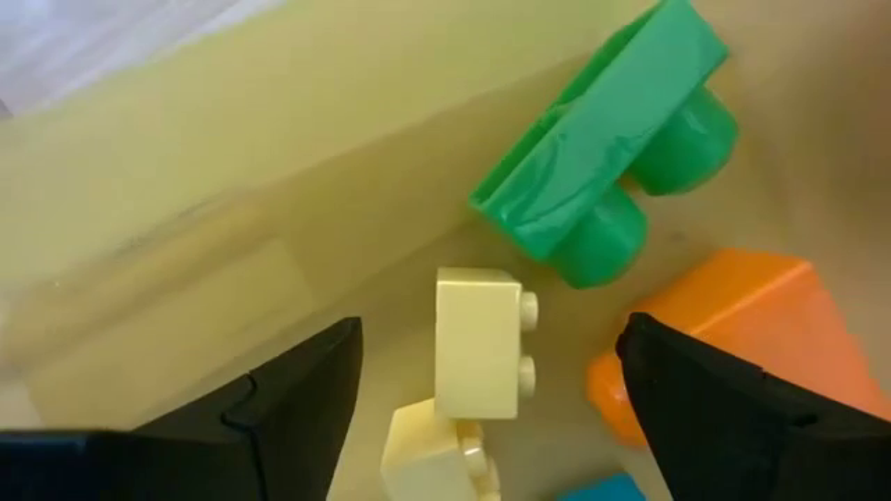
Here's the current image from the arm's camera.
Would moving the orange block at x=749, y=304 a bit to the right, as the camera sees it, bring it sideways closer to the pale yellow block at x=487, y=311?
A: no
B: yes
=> A
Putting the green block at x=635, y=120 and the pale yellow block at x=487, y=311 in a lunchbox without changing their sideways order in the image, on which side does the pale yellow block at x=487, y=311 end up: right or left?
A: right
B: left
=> B
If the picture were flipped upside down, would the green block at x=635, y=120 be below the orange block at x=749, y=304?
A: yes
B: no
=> A
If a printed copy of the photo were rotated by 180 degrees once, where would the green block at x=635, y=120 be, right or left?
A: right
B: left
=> B
